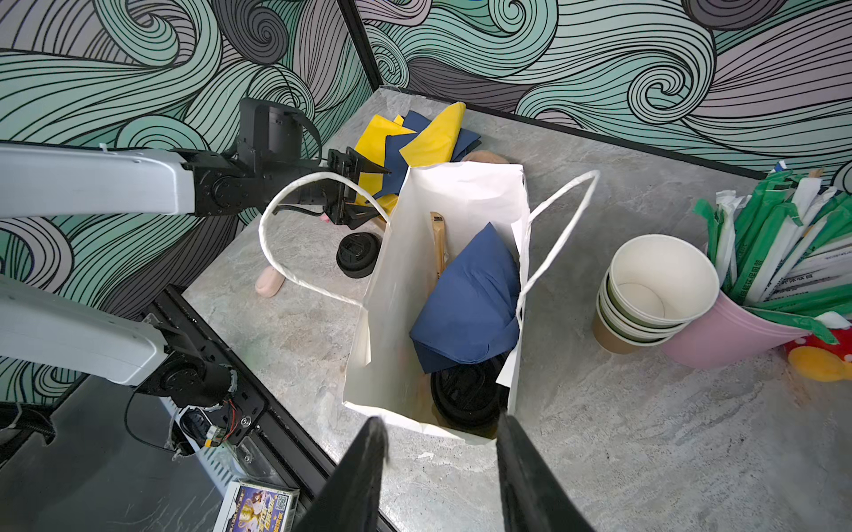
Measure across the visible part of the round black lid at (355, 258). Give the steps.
Physical size ≈ 8.5 cm
Edges: (351, 277), (362, 232)
Size in pixels = sqrt((362 - 351)^2 + (277 - 232)^2) = 46 px
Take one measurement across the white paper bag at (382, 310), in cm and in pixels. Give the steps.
Physical size ≈ 21.2 cm
Edges: (344, 401), (445, 163)
Size in pixels = sqrt((445 - 344)^2 + (401 - 163)^2) = 259 px
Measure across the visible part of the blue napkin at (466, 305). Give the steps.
Physical size ≈ 9.3 cm
Edges: (439, 280), (512, 347)
Size in pixels = sqrt((512 - 439)^2 + (347 - 280)^2) = 99 px
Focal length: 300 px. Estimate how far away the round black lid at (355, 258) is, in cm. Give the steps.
Distance = focal length * physical size / size in pixels = 300 * 8.5 / 46 = 55.4 cm
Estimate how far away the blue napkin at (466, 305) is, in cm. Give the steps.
Distance = focal length * physical size / size in pixels = 300 * 9.3 / 99 = 28.2 cm
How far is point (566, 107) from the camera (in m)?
0.647
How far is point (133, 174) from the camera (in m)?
0.302
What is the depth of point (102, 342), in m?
0.341
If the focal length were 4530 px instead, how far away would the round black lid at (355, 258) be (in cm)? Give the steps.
Distance = focal length * physical size / size in pixels = 4530 * 8.5 / 46 = 837.1 cm
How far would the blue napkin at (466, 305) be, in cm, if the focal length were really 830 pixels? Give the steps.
Distance = focal length * physical size / size in pixels = 830 * 9.3 / 99 = 78.0 cm
